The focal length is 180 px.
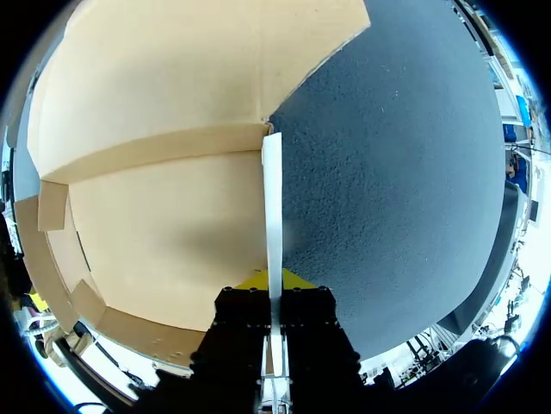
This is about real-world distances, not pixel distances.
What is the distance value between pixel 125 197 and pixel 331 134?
134 millimetres

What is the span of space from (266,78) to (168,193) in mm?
84

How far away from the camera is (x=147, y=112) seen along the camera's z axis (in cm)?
7.4

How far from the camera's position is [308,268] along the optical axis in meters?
0.111

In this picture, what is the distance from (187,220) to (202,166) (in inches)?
1.26

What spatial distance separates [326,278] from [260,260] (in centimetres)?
4.8

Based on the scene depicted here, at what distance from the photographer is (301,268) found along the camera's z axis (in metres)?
0.110

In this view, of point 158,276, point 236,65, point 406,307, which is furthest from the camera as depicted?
point 406,307

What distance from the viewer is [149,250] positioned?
9.7cm

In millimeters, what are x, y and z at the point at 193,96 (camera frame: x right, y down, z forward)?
(-45, -60, 76)

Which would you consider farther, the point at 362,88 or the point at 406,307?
the point at 406,307

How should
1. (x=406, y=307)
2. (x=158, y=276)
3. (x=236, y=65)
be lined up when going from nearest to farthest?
(x=236, y=65), (x=158, y=276), (x=406, y=307)

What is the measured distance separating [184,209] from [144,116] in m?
0.062

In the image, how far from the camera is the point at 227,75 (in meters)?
0.076

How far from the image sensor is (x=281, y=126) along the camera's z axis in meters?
0.089

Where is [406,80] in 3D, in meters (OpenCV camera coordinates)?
(0.097, -0.095, 0.084)

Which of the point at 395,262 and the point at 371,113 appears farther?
the point at 395,262

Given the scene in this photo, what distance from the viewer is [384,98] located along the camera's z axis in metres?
0.088

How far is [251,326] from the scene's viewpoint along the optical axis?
60 millimetres

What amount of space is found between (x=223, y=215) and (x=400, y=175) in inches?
4.55

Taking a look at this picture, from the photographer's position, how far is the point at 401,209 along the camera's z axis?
10.6 centimetres

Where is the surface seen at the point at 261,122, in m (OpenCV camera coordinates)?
(-0.008, -0.044, 0.086)

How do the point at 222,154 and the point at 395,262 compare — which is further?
the point at 395,262
